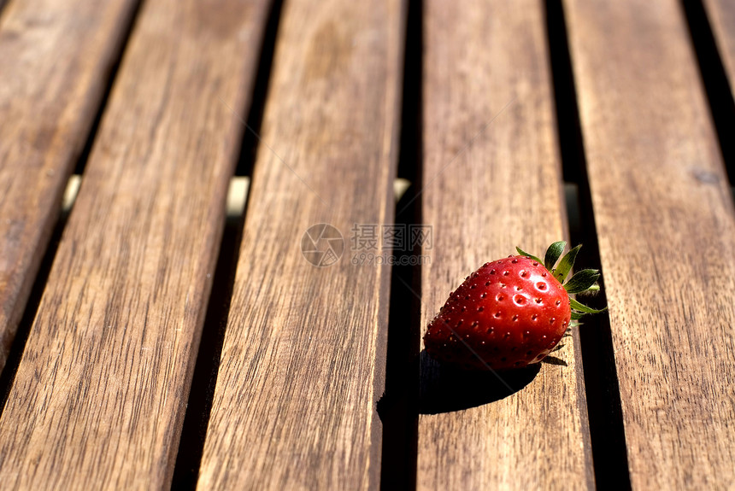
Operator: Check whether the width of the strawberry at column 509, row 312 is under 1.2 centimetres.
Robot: no
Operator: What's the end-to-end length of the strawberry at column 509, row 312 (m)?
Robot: 0.040 metres
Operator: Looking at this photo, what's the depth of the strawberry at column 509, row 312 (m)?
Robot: 0.188 metres
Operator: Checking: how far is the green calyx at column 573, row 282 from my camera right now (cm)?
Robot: 19.7 centimetres
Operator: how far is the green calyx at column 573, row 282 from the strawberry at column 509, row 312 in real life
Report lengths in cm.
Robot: 1.9 centimetres
